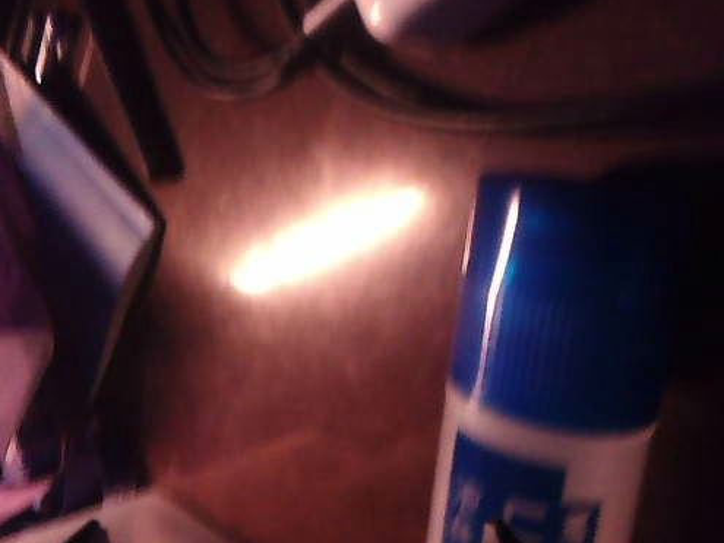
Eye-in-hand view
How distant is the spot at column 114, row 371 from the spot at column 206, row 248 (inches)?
~3.6 inches.
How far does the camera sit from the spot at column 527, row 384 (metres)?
~0.113 metres.
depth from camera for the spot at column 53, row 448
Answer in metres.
~0.306 metres.
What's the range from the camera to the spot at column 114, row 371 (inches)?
~11.4 inches.
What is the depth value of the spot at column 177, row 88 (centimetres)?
~23.7 centimetres.
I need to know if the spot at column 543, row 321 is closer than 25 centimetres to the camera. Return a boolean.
True
